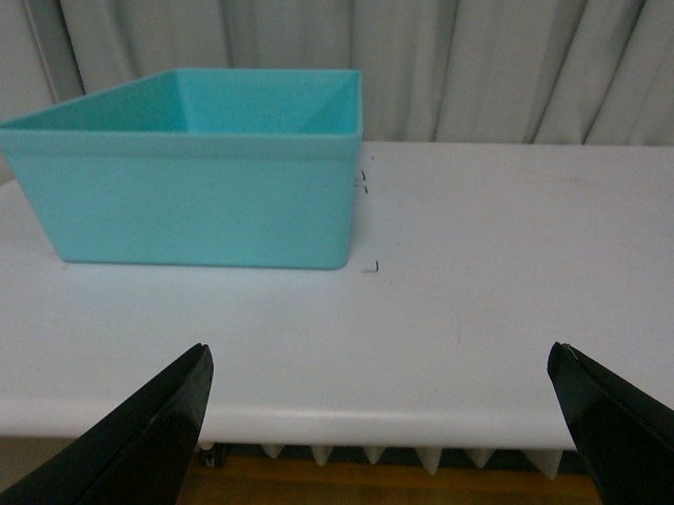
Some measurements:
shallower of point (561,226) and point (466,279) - Point (466,279).
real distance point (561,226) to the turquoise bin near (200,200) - 36.5cm.
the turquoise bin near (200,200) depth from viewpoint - 31.6cm.
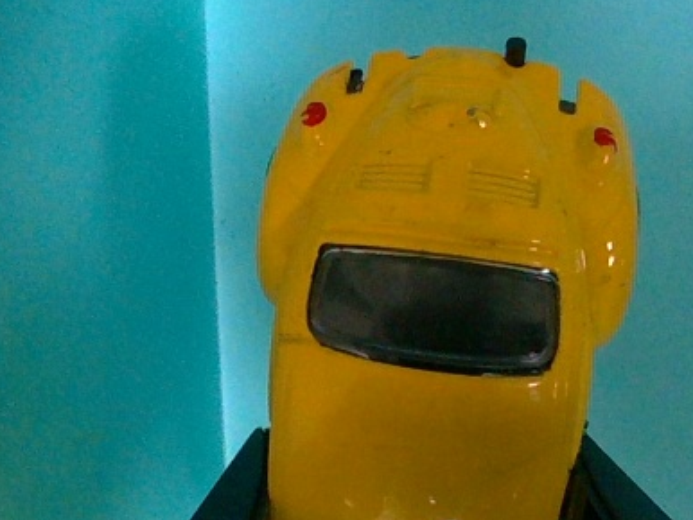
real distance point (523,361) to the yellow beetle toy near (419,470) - 1.6cm.
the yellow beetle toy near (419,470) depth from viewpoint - 7.7cm.
